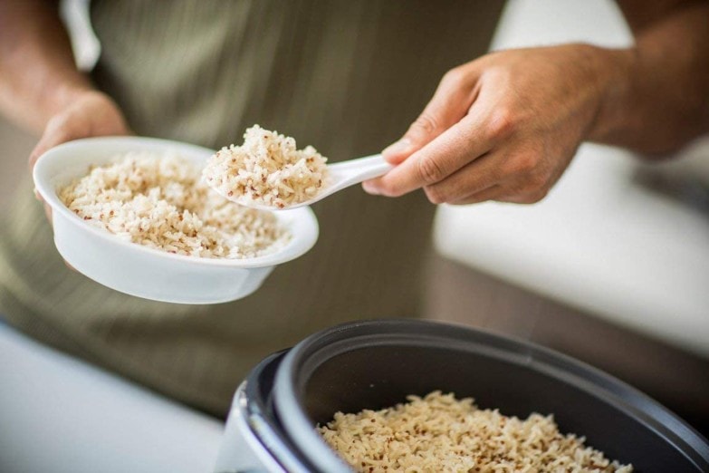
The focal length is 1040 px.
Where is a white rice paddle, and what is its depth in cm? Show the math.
Position in the image: (333, 179)
Edge pixels: (223, 196), (391, 165)
Span in the image = √((391 - 223)² + (196 - 165)²) = 171 px
Physical span ≈ 10.2 cm
Distance from the camera = focal length · physical span / span in the image = 1040 · 10.2 / 171 = 62.0 cm
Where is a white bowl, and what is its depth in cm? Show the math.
Position in the image: (144, 259)
Edge pixels: (35, 186), (266, 275)
Span in the image = √((266 - 35)² + (275 - 186)²) = 248 px
Physical span ≈ 13.4 cm
Distance from the camera = focal length · physical span / span in the image = 1040 · 13.4 / 248 = 56.2 cm
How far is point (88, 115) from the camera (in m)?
0.689
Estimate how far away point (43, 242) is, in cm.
77.8
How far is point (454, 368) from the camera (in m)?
0.598
